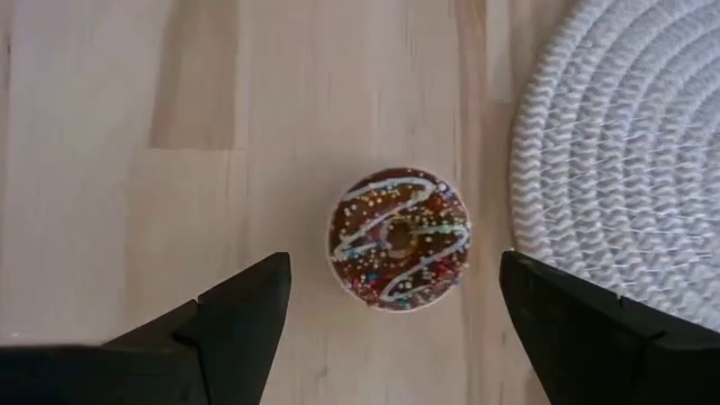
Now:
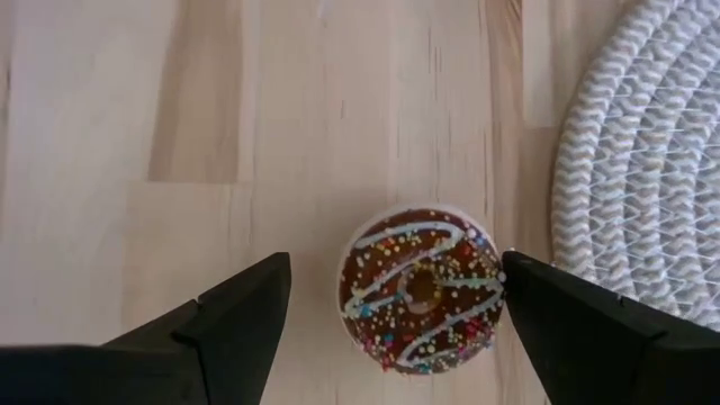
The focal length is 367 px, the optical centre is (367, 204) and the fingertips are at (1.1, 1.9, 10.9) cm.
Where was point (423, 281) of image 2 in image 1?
[400, 232]
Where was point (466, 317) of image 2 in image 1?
[438, 258]
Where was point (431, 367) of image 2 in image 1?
[409, 301]
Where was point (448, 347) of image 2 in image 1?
[423, 283]
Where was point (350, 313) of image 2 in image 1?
[339, 256]
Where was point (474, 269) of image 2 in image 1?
[444, 217]
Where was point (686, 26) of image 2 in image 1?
[618, 20]
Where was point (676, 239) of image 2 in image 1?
[609, 195]
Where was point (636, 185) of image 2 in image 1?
[578, 150]
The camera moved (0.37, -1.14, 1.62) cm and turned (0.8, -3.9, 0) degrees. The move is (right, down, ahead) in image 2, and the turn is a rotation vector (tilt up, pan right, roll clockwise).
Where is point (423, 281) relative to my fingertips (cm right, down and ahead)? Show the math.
In image 1: (400, 232)
Lens distortion: small
Without the rotation = (400, 232) rotated by (-0.8, 3.9, 0) degrees = (425, 237)
Parallax in y = 237 - 281 = -44 px
Pixels from centre = 237 - 204 = 33 px
Depth = (focal length * move down - pixels from centre * move ahead) / parallax = (367 * (-1.14) - 33 * 1.62) / (-44) = (-418.38 - 53.46) / (-44) = -471.84 / (-44) = 10.7 cm
Right of the camera = (x - centre x) * depth / focal length = (423 - 367) * 10.7 / 367 = 1.6 cm
Down from the camera = (y - centre y) * depth / focal length = (281 - 204) * 10.7 / 367 = 2.2 cm
From the fingertips = (right, down, depth) - fingertips = (1.6, 2.2, 10.7) - (1.1, 1.9, 10.9) = (0.5, 0.3, -0.2) cm
Between the fingers? yes
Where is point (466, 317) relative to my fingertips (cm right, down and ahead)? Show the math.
In image 1: (438, 258)
Lens distortion: small
Without the rotation = (438, 258) rotated by (-0.8, 3.9, 0) degrees = (464, 264)
Parallax in y = 264 - 317 = -53 px
Pixels from centre = 264 - 204 = 60 px
Depth = (focal length * move down - pixels from centre * move ahead) / parallax = (367 * (-1.14) - 60 * 1.62) / (-53) = (-418.38 - 97.2) / (-53) = -515.58 / (-53) = 9.7 cm
Right of the camera = (x - centre x) * depth / focal length = (466 - 367) * 9.7 / 367 = 2.6 cm
Down from the camera = (y - centre y) * depth / focal length = (317 - 204) * 9.7 / 367 = 3.0 cm
From the fingertips = (right, down, depth) - fingertips = (2.6, 3.0, 9.7) - (1.1, 1.9, 10.9) = (1.5, 1.1, -1.2) cm
Between the fingers? yes
